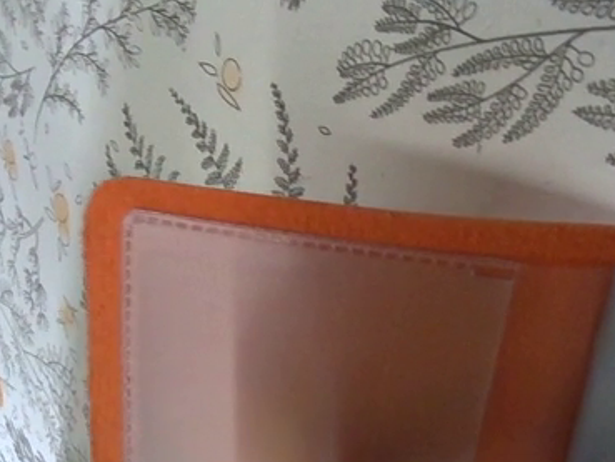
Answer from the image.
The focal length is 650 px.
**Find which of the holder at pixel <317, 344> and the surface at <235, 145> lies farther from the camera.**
When the holder at pixel <317, 344> and the surface at <235, 145> are compared by camera distance, the farther is the surface at <235, 145>.

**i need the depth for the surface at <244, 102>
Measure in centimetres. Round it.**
The surface at <244, 102> sits 15 centimetres from the camera.

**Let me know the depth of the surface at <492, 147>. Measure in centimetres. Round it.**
The camera sees the surface at <492, 147> at a depth of 10 centimetres.

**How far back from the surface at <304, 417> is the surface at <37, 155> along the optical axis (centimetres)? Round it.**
The depth gap between the surface at <304, 417> and the farther surface at <37, 155> is 16 centimetres.

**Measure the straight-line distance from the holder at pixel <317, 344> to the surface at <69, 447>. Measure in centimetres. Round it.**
The holder at pixel <317, 344> and the surface at <69, 447> sit about 23 centimetres from each other.

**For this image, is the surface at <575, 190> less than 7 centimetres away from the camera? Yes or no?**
No.

